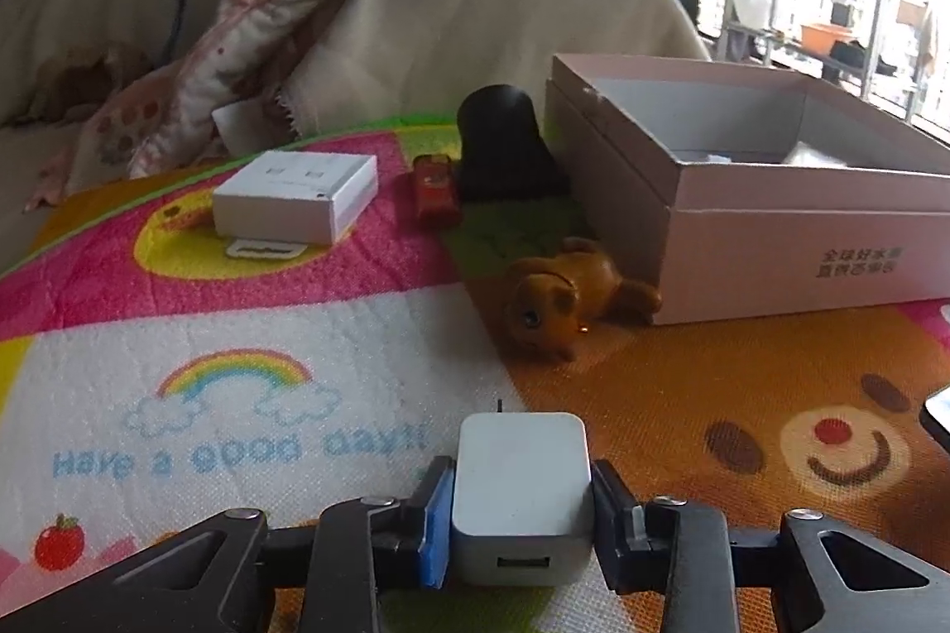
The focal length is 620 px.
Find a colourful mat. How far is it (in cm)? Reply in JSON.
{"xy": [267, 357], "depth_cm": 21.2}
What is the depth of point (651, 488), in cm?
17.5
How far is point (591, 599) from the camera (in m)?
0.144
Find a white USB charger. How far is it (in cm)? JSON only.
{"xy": [520, 489], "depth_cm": 13.1}
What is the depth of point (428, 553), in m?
0.098
